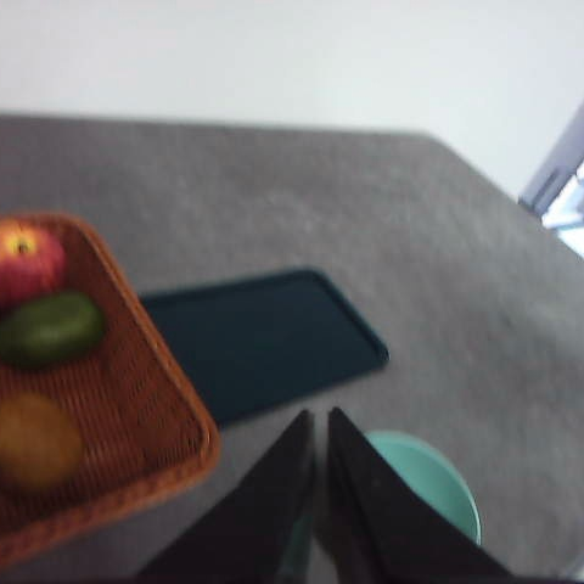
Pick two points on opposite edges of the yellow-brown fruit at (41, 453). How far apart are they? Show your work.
Real size ≈ 6.6 cm
Edge pixels: (1, 402), (64, 482)
Size in pixels = √((64 - 1)² + (482 - 402)²) = 102 px
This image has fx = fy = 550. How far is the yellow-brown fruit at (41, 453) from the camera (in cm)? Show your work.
Distance = focal length × real size / size in pixels = 550 × 6.6 / 102 = 35.6 cm
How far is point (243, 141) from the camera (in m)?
0.90
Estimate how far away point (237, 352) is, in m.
0.54
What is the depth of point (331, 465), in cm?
10.8
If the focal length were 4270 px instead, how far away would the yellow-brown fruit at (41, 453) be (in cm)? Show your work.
Distance = focal length × real size / size in pixels = 4270 × 6.6 / 102 = 276.3 cm
